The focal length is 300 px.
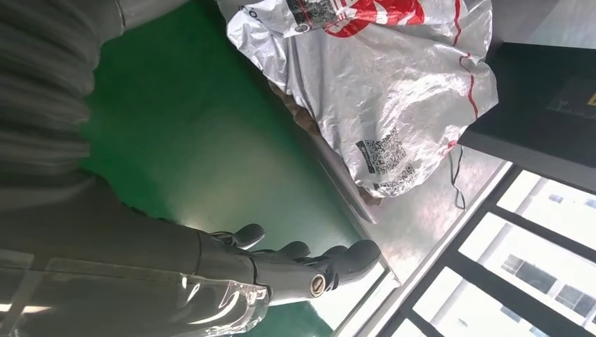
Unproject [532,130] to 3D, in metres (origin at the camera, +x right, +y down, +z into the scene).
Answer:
(0.252, -0.045, 0.321)

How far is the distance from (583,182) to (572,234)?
3.38m

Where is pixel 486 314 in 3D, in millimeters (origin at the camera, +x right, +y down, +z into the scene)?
(1666, 1256, 2639)

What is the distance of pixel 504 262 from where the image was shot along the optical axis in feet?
9.36

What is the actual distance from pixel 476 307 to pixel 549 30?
2.92 m

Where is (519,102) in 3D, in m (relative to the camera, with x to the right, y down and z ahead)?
(0.257, -0.080, 0.345)

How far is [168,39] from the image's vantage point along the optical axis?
0.25 m

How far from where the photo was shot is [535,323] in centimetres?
243.7

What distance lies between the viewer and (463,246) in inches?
121.81

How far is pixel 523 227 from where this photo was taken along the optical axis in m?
2.93

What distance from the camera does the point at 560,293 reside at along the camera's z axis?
2545 mm

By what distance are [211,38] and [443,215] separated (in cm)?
55.7

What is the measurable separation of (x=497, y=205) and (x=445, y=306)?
1220 mm

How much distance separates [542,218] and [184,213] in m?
3.65

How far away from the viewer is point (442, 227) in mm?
644

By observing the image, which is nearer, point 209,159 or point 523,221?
point 209,159

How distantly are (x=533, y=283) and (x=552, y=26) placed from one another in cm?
303.1

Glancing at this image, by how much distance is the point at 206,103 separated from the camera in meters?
0.29

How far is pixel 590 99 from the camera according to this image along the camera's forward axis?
0.31m

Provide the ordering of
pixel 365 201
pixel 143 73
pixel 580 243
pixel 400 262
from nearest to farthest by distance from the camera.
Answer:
pixel 143 73 → pixel 365 201 → pixel 400 262 → pixel 580 243

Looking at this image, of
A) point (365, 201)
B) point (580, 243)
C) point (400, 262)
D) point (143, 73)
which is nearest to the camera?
point (143, 73)

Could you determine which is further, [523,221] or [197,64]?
[523,221]

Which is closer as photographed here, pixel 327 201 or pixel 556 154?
pixel 556 154
